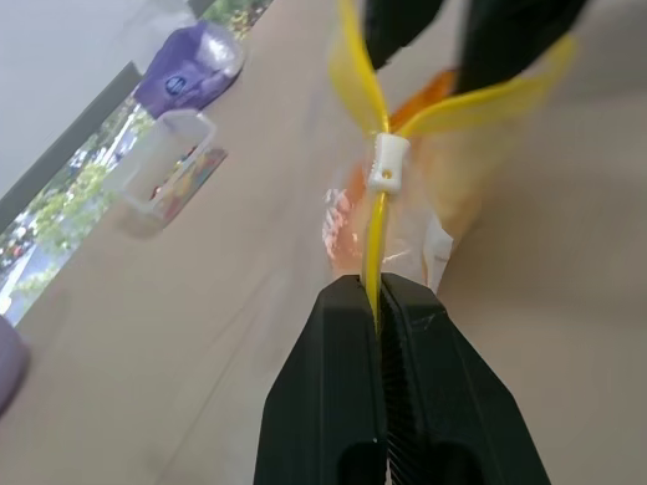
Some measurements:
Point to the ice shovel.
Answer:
not in frame
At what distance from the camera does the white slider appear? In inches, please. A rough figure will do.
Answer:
4 inches
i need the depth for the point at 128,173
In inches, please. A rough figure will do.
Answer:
18 inches
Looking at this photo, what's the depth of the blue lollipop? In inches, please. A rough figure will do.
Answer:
no blue lollipop in this image
